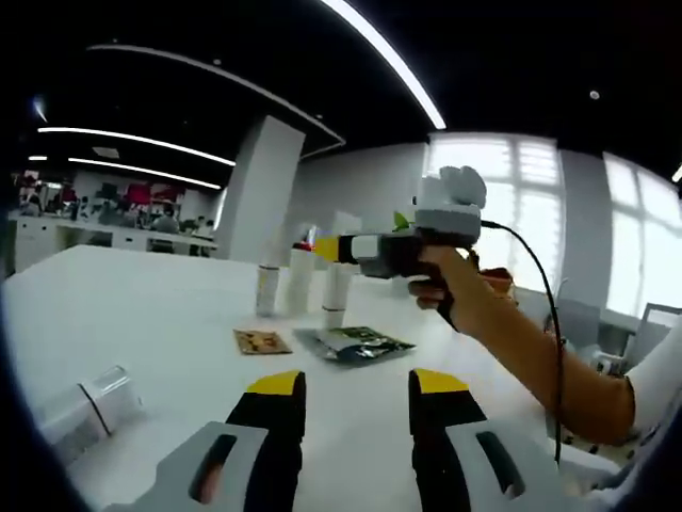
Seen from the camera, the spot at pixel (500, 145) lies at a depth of 1.94m.
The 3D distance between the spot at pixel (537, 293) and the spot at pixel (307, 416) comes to 2.48m.
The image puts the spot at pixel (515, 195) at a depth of 1.87m.
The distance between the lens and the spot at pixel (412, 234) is 0.20m.
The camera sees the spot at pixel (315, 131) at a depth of 3.00m.
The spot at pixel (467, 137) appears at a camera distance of 2.19m.
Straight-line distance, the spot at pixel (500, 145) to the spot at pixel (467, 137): 0.44m.
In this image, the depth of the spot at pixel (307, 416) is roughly 0.15m.
